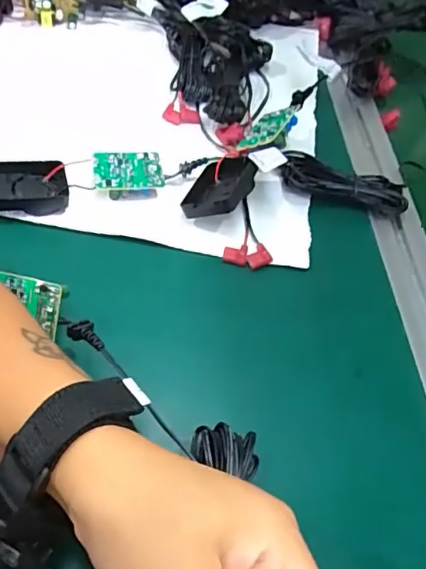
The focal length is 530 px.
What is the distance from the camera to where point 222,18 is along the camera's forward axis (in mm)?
499

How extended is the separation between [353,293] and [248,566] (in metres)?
0.235

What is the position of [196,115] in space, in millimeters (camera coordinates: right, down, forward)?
(-15, -140, 463)

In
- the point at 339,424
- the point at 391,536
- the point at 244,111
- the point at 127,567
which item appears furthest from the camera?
the point at 244,111

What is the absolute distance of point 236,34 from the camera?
49.3 cm

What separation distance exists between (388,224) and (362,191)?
0.102 feet

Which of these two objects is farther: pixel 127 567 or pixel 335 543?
pixel 335 543

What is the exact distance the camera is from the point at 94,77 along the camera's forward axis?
594 millimetres

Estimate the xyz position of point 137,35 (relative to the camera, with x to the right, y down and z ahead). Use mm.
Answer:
(-78, -248, 557)

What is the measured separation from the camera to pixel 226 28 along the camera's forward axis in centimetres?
49.5

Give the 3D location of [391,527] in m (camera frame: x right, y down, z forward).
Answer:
(0.097, 0.133, 0.291)

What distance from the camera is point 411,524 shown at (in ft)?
0.954

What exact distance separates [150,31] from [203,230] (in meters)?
0.271

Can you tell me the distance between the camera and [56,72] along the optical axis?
596 mm

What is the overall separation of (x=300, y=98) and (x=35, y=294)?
271 mm

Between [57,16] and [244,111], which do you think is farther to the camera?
[57,16]

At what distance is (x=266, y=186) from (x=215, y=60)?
0.483ft

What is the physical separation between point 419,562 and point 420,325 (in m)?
0.151

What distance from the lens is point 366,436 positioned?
0.321 m

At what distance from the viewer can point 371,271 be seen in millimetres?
382

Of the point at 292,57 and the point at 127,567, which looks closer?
the point at 127,567

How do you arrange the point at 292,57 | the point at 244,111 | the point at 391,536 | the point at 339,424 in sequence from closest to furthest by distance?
the point at 391,536 → the point at 339,424 → the point at 244,111 → the point at 292,57

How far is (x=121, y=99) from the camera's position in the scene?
608 millimetres
